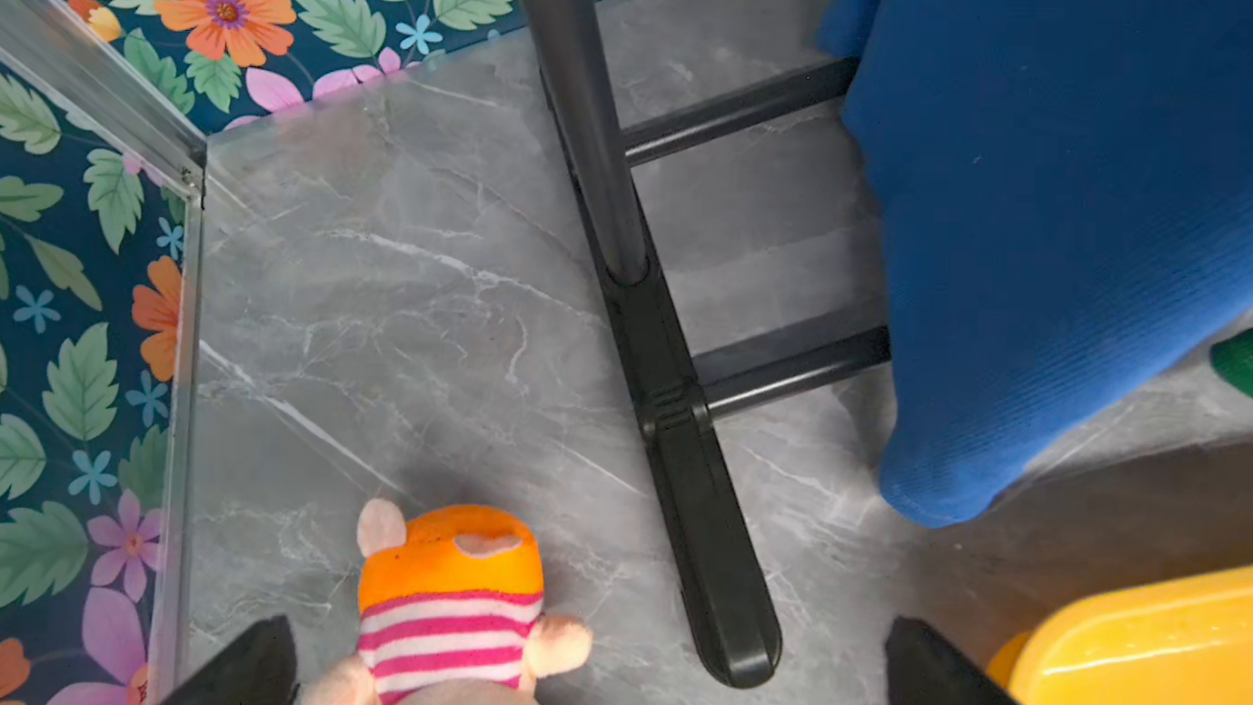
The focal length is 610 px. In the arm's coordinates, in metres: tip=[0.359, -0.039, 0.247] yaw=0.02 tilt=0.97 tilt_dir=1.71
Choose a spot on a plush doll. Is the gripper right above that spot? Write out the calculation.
Plush doll: pixel (453, 636)
Where the gripper would land: (681, 652)
Error right in the picture ≈ -0.088 m
Error up in the picture ≈ 0.006 m
Picture right, in the arm's axes = (cos(yaw), sin(yaw)) = (cos(0.02), sin(0.02)) = (1.000, 0.020)
Picture up, in the arm's axes = (-sin(yaw), cos(yaw)) = (-0.020, 1.000)
Move = error right · picture right + error up · picture up = -0.088 · (1.000, 0.020) + 0.006 · (-0.020, 1.000) = (-0.088, 0.004) m
Target = tip + move = (0.359, -0.039) + (-0.088, 0.004) = (0.271, -0.035) m
Length of the move = √((-0.088)² + 0.004²) = 0.088 m
Lined up (within 0.02 m)? 0.088 ≥ 0.02, so no
